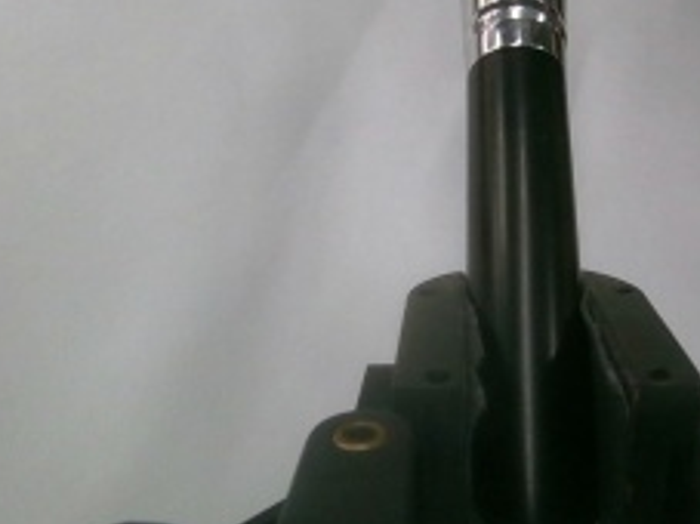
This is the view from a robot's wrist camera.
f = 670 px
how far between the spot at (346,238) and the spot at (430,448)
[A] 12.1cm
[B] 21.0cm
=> [A]
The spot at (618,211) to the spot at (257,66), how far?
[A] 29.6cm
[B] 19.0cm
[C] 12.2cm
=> [C]
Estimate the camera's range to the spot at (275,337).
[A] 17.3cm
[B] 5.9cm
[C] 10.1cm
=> [A]
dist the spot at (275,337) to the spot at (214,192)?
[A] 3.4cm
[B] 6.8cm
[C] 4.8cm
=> [C]
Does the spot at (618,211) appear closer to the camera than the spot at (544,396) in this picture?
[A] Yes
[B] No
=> [B]
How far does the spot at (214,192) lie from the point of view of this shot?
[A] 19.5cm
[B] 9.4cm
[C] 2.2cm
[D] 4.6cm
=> [A]
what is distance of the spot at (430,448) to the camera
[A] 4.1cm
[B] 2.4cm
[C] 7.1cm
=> [C]
